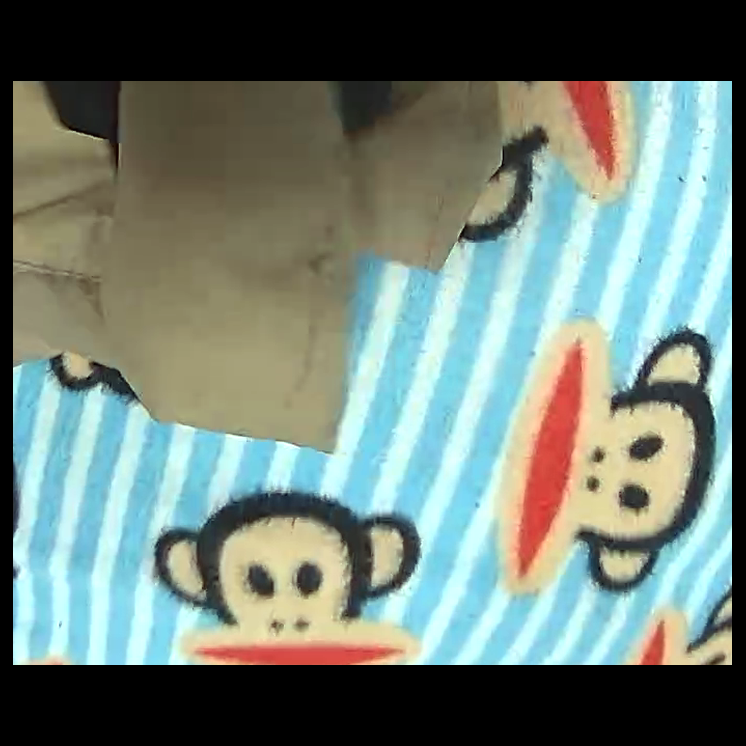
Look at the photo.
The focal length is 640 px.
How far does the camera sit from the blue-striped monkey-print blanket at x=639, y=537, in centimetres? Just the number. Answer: 18.7
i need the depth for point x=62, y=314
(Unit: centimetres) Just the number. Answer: 11.7
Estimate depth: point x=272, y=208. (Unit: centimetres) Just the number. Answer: 8.8
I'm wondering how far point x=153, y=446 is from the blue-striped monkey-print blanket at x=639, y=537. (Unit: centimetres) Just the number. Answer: 15.3
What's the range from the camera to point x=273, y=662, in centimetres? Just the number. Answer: 19.5
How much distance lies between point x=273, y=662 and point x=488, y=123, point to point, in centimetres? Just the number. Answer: 17.2
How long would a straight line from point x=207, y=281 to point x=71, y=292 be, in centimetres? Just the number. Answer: 4.4
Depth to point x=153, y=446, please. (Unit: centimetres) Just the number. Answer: 17.9
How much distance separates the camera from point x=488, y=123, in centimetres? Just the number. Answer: 13.4
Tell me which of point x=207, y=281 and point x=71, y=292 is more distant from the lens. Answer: point x=71, y=292
